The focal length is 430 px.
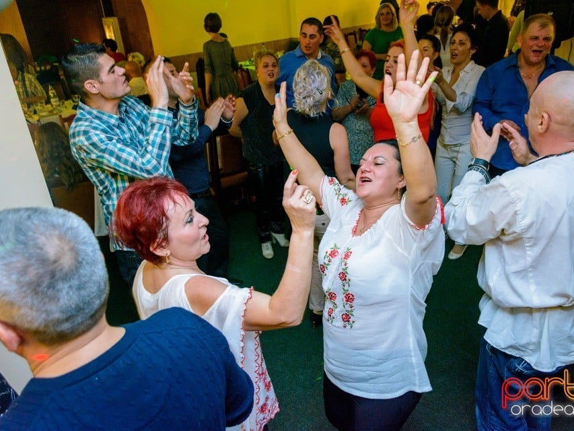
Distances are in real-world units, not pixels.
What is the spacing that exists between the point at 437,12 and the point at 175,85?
13.5 feet

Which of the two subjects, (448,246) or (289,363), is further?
(448,246)

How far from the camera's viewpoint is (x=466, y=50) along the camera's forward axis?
127 inches

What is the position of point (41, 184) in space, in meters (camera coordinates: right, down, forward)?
(-0.95, -0.12, 1.67)

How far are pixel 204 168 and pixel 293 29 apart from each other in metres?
6.40

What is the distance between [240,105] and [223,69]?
94.6 inches

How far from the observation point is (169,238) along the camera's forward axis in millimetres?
1288

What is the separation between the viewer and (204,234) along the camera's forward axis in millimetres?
1392

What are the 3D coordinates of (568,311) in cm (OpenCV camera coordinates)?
(102, 35, 156)

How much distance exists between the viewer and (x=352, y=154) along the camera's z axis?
3.19 m

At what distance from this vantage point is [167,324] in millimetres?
889

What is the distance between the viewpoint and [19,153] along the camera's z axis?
1.59 metres

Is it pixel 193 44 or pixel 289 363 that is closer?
pixel 289 363

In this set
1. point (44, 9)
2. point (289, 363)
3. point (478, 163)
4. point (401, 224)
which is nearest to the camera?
point (401, 224)

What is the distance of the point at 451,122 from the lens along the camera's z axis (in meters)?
3.25

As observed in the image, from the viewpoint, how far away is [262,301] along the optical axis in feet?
3.84

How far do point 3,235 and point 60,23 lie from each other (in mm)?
7212

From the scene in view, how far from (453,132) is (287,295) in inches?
103

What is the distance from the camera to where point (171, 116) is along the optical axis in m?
1.93

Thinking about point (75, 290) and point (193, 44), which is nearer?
point (75, 290)

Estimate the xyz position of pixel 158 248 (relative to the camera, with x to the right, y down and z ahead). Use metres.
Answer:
(-0.38, 0.10, 1.29)

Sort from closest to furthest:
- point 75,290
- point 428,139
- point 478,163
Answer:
point 75,290, point 478,163, point 428,139

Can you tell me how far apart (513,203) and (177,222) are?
107 centimetres
